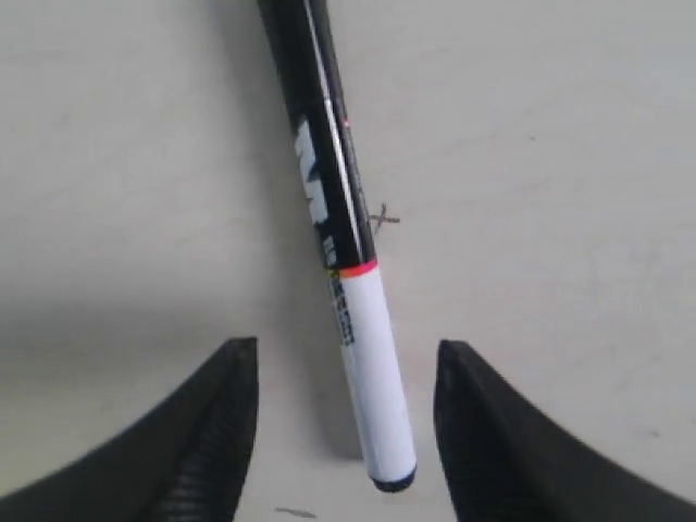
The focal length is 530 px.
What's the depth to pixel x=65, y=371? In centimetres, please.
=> 16.9 centimetres
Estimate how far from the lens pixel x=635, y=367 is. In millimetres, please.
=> 153 millimetres
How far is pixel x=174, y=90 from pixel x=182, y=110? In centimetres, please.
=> 0.5 centimetres
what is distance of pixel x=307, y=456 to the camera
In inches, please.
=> 6.7 inches
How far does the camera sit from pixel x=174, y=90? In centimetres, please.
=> 14.2 centimetres
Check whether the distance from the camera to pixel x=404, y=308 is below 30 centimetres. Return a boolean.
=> True
